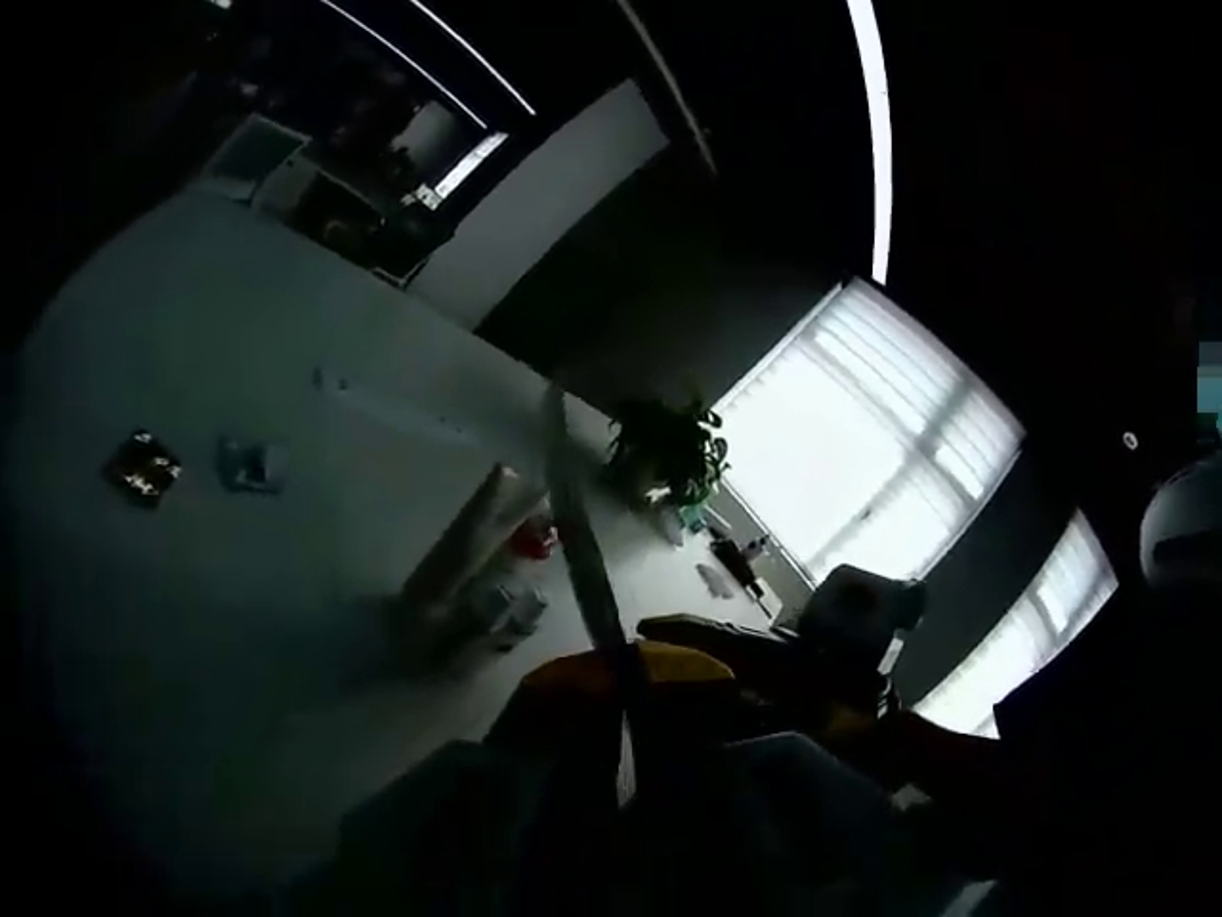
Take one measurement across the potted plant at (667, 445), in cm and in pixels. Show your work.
Real size ≈ 27.5 cm
Edges: (667, 405), (667, 501)
Size in pixels = 501 - 405 = 96 px
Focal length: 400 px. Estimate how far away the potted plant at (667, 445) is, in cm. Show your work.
Depth = focal length * real size / size in pixels = 400 * 27.5 / 96 = 114.6 cm
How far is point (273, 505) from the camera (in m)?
0.252
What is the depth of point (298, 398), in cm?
36.1
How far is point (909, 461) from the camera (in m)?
2.048
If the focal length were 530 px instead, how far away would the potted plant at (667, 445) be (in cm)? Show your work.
Depth = focal length * real size / size in pixels = 530 * 27.5 / 96 = 151.8 cm
